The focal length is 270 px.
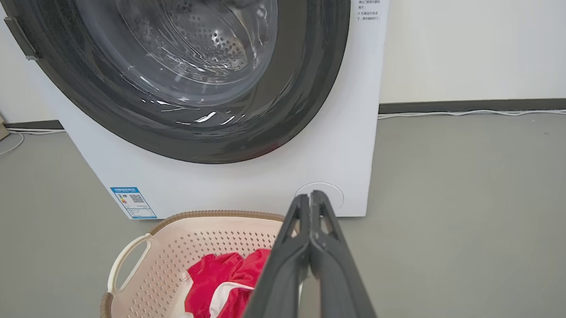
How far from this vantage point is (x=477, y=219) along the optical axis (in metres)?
0.585

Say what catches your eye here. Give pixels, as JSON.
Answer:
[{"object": "white side handles", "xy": [125, 261]}]

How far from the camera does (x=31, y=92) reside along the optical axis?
1098 mm

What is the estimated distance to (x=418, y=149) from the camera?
0.796 meters

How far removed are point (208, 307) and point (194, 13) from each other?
1.587 feet

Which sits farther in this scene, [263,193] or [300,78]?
[263,193]

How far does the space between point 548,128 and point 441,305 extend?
2.465ft

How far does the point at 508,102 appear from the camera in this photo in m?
0.871

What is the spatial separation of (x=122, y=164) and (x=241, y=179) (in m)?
0.249

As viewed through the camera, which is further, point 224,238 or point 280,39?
point 224,238

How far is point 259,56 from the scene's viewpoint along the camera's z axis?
41.3cm

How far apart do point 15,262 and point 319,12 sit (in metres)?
0.904

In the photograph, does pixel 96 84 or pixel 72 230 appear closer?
pixel 96 84

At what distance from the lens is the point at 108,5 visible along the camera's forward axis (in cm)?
41.2

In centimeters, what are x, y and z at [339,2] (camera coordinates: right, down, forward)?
(6.9, -19.1, 32.0)

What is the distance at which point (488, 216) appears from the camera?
23.05 inches

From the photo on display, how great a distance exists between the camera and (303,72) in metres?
0.382

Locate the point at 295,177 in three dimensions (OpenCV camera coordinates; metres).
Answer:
(0.028, 0.039, 0.560)
